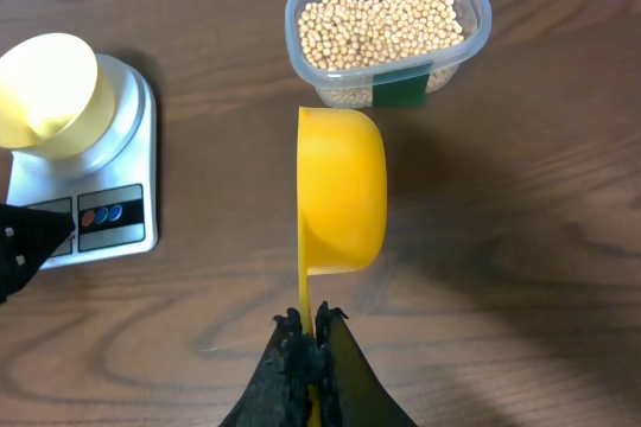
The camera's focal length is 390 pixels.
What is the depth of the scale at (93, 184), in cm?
35.7
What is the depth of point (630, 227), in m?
0.29
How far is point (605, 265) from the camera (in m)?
0.28
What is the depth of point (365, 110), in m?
0.36
